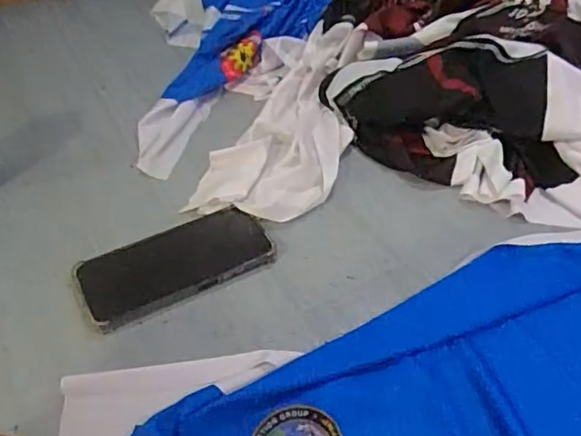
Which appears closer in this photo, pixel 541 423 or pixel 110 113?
pixel 541 423

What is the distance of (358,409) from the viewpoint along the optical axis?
0.438 m

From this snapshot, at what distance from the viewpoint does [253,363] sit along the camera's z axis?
1.520 feet

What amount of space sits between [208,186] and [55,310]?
7.73 inches

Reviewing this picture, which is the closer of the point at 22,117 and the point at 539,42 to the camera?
the point at 539,42

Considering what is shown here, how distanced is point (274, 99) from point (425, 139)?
0.690ft

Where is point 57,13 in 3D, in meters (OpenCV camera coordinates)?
(-0.415, -0.364, 1.054)

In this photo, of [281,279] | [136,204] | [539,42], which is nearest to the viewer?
[281,279]

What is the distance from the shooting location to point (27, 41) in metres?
1.029

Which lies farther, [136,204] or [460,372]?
[136,204]

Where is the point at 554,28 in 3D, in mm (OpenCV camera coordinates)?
(315, -225, 690)

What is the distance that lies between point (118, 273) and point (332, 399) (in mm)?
224

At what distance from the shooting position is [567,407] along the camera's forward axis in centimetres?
43.8

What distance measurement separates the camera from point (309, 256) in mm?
561

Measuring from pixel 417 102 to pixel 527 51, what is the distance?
5.81 inches

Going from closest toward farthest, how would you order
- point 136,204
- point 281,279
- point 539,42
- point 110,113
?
point 281,279 < point 136,204 < point 539,42 < point 110,113

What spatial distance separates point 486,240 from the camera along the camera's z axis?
22.18 inches

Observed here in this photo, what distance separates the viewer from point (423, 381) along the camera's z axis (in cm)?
45.4

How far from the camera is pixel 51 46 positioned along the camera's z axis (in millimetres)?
1006

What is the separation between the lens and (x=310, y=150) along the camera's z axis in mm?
648

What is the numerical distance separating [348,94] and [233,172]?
167mm

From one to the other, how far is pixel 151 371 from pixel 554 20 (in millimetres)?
598

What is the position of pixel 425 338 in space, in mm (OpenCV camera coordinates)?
(109, 98, 481)
